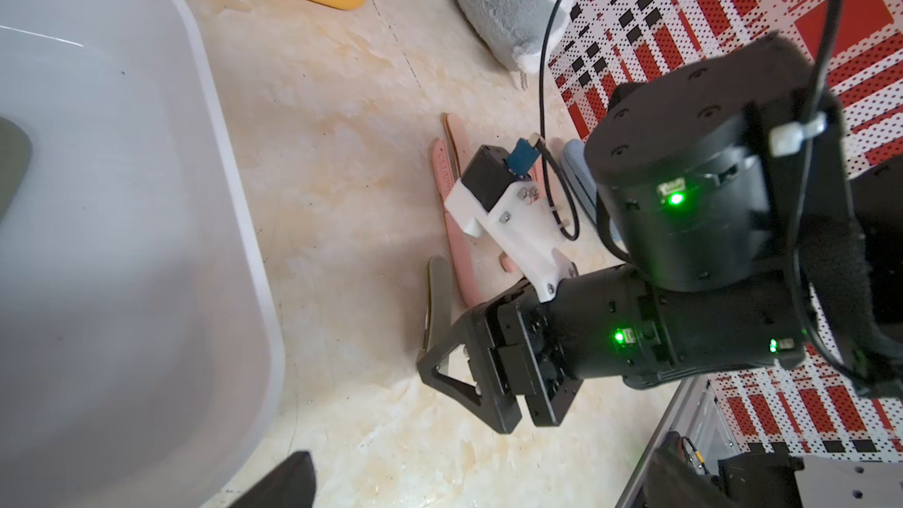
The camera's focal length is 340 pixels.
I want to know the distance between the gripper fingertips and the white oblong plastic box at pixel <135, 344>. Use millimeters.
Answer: 179
